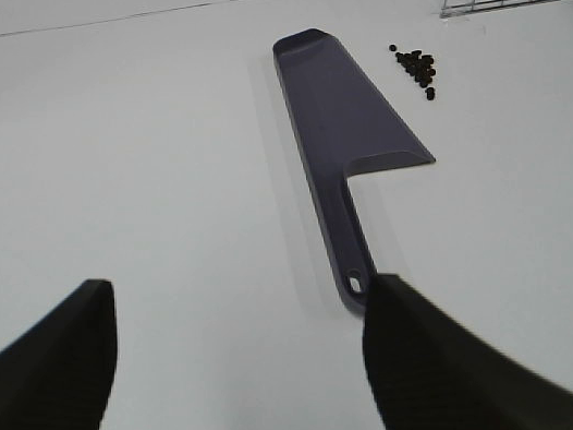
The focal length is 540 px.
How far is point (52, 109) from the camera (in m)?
0.54
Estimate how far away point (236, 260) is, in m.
0.41
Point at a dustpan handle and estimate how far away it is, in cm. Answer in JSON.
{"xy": [353, 264], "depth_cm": 39.7}
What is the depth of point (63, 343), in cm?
8.9
